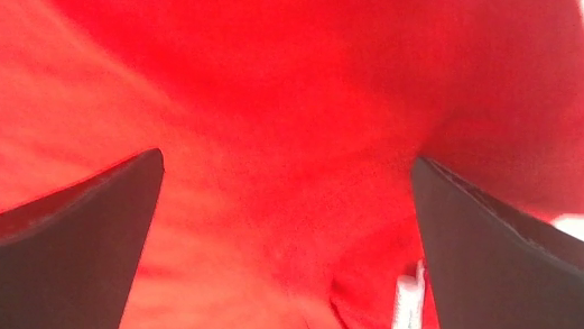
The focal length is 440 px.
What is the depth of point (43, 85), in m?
0.196
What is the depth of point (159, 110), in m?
0.180
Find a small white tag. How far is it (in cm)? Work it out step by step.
Position in the image: (409, 308)
Endpoints: (394, 304), (422, 306)
Apparent span = √((422 − 394)² + (306 − 304)²) = 28 px
Actual span ≈ 1.1 cm
Distance = focal length × actual span ÷ apparent span = 440 × 1.1 ÷ 28 = 17.3 cm
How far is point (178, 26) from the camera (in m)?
0.154
